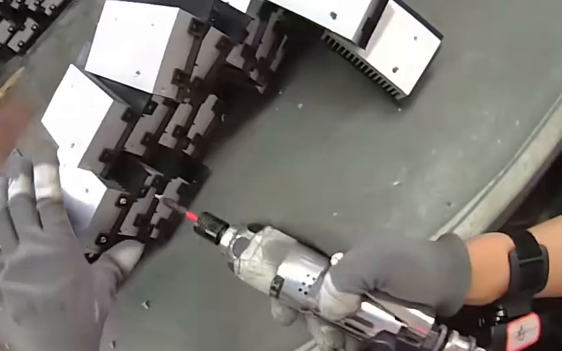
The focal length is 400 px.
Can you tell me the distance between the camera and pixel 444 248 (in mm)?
226

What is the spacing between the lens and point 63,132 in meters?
0.29

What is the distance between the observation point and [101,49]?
277 millimetres

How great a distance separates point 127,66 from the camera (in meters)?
0.26

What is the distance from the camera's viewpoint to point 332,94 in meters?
0.36

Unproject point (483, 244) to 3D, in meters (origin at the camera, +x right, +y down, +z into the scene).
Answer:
(0.138, 0.048, 0.243)

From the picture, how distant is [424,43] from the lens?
310mm

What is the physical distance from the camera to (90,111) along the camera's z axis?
0.928ft

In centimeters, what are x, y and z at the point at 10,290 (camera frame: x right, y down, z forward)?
(-17.5, 8.2, 21.3)

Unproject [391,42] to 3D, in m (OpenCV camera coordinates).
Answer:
(0.094, -0.107, 0.307)

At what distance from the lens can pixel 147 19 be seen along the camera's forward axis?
254 mm

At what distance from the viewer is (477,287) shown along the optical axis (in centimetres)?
23.2
